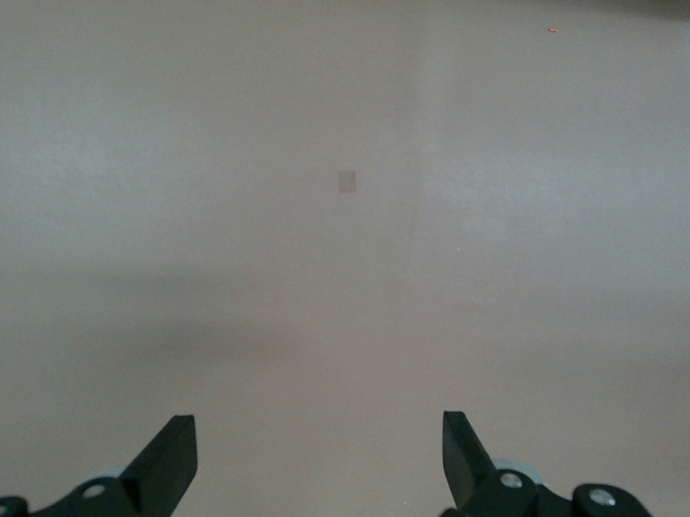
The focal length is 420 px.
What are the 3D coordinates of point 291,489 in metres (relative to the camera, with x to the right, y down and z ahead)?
(-0.083, 0.330, 0.604)

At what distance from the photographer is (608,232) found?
0.584 m

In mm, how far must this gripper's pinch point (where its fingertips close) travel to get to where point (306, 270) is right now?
415

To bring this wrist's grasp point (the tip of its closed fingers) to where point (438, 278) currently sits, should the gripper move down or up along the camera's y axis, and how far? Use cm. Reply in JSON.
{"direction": "up", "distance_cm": 4.1}

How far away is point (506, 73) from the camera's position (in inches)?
22.01

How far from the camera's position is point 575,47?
22.04 inches

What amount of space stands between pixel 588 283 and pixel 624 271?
56 mm

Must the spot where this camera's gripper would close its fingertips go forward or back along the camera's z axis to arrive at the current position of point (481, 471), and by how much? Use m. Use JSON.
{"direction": "back", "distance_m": 0.051}

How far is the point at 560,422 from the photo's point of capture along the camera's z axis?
0.608m

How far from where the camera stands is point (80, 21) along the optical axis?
533 millimetres

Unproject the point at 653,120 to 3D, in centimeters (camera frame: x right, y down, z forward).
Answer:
(42.2, -19.8, 57.2)

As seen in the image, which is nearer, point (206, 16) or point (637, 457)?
point (206, 16)

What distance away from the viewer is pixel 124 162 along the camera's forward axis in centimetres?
55.2

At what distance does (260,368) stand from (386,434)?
0.671ft

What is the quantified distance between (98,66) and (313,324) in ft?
1.451

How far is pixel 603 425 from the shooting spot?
61.1 centimetres

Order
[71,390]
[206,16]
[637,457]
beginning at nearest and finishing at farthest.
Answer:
1. [206,16]
2. [71,390]
3. [637,457]

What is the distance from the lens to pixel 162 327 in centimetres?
57.5

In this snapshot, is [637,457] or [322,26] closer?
[322,26]

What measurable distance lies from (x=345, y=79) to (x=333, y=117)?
0.174 feet

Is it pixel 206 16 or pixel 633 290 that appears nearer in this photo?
pixel 206 16

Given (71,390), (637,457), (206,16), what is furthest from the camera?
(637,457)

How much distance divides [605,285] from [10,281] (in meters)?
0.825

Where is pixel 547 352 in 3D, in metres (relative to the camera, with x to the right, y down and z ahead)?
(0.286, 0.129, 0.597)

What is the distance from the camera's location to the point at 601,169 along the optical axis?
57.5 cm

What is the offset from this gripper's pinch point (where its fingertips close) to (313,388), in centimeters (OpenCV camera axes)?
(-3.9, 11.5, 42.6)

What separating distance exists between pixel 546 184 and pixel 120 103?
583 mm
